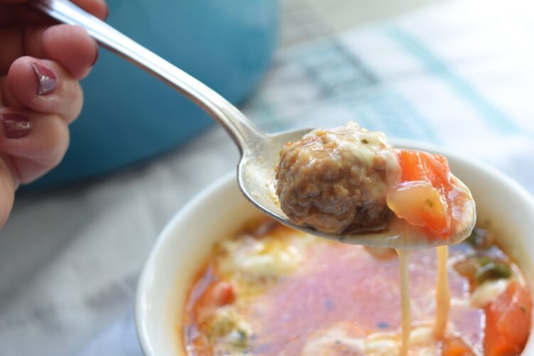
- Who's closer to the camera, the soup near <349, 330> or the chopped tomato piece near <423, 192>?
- the chopped tomato piece
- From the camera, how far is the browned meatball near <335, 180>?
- about 0.283 m
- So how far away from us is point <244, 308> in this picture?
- about 0.351 m
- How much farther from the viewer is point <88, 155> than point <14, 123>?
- about 0.108 m
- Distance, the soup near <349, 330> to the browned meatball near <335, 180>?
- about 0.070 m
